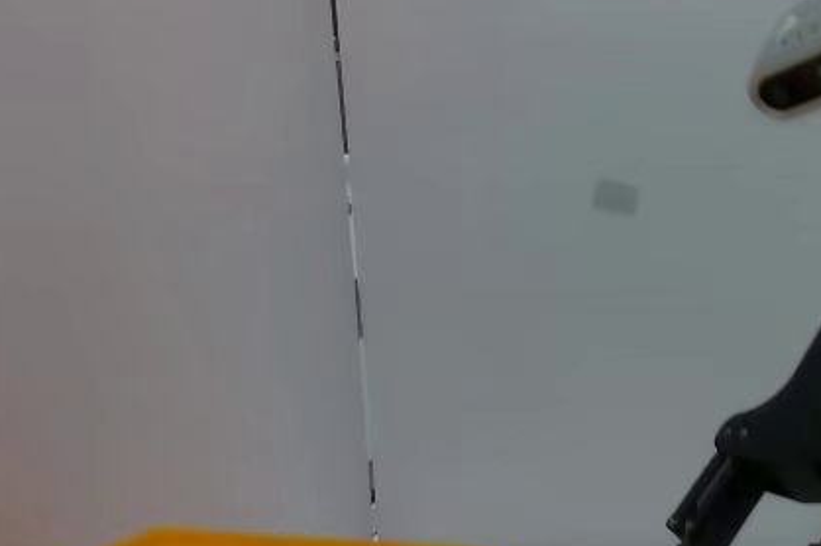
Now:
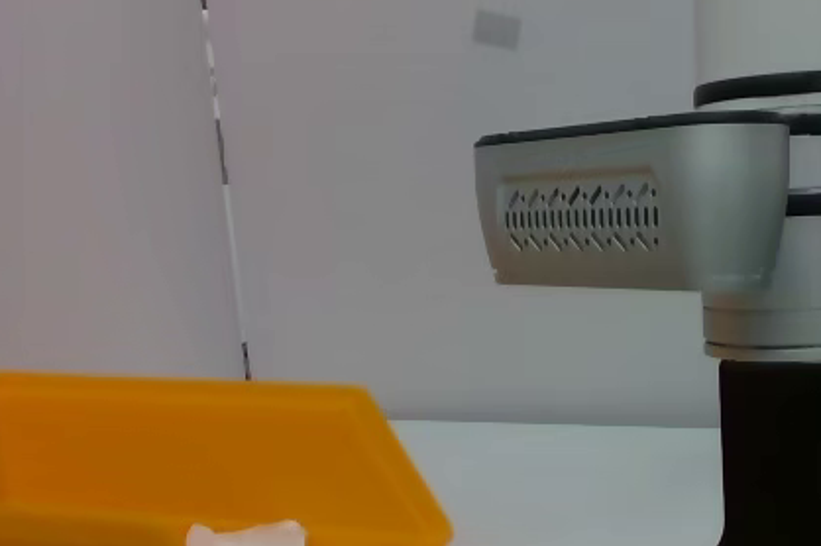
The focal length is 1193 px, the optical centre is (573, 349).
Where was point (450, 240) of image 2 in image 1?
[568, 392]
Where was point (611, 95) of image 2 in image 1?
[723, 257]
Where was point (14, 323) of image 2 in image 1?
[171, 477]
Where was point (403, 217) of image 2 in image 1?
[524, 370]
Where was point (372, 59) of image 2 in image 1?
[498, 225]
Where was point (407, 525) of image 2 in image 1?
out of view
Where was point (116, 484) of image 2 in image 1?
out of view
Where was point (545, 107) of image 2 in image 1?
[659, 268]
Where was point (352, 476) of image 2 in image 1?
out of view
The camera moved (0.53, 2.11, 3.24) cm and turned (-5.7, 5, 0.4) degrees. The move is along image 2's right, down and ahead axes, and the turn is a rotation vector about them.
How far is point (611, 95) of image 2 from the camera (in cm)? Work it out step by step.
Same point in image 1: (723, 257)
Lens distortion: small
Corrected for the turn = (723, 257) rotated by (5.7, -5, -0.4) degrees = (618, 137)
Disparity in y = 137 − 95 = 42 px
Pixels from centre = 137 − 349 = -212 px
Depth = (focal length × move down − pixels from centre × move ahead) ÷ disparity = (1193 × 2.11 − (-212) × 3.24) ÷ 42 = (2517.23 − (-686.88)) ÷ 42 = 3204.11 ÷ 42 = 76.3 cm
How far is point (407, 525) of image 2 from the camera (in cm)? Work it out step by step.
Same point in image 1: out of view, so can't triangulate
Depth ≈ 48.9 cm
